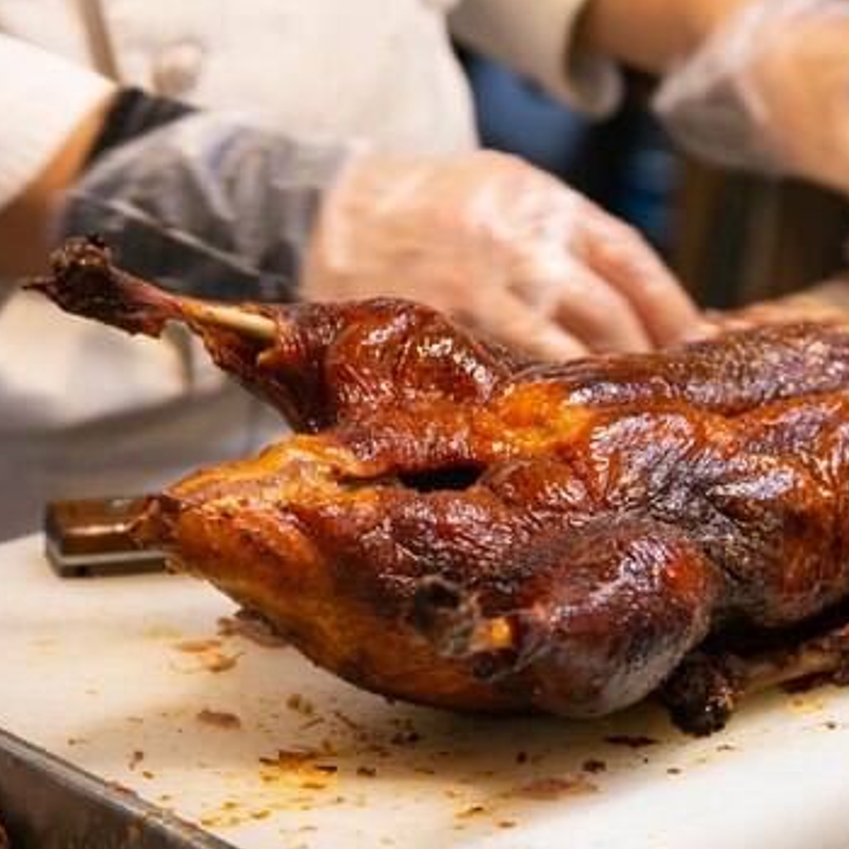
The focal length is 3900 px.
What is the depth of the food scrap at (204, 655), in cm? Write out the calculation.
Edges: (174, 646), (241, 654)
True span ≈ 2.1 cm
Span in pixels = √((241 - 174)² + (654 - 646)²) = 67 px
Distance from the camera = focal length × true span / span in pixels = 3900 × 2.1 / 67 = 122.2 cm
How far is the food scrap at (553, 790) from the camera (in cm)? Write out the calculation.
Edges: (509, 792), (598, 788)
True span ≈ 2.6 cm
Span in pixels = √((598 - 509)² + (792 - 788)²) = 89 px
Distance from the camera = focal length × true span / span in pixels = 3900 × 2.6 / 89 = 113.9 cm
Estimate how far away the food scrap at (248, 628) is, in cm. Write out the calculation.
Edges: (218, 621), (286, 642)
True span ≈ 2.2 cm
Span in pixels = √((286 - 218)² + (642 - 621)²) = 71 px
Distance from the camera = focal length × true span / span in pixels = 3900 × 2.2 / 71 = 120.8 cm
